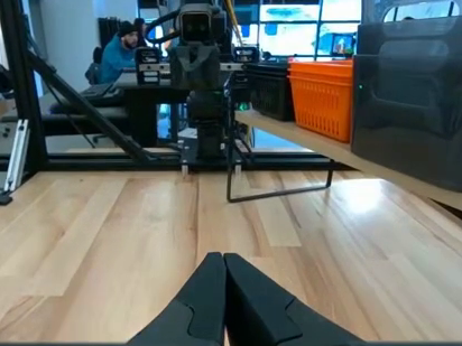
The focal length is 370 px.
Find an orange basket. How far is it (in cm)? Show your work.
Pixel: (321, 78)
Edge pixels: (321, 62), (321, 133)
Apparent size = 133 - 62 = 71 px
Real size ≈ 7.3 cm
Depth = focal length · real size / apparent size = 370 · 7.3 / 71 = 38.0 cm
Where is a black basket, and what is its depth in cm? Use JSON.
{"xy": [270, 91], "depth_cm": 46.8}
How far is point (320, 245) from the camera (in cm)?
46.2
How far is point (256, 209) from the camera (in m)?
0.57
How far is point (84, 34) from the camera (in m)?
4.34
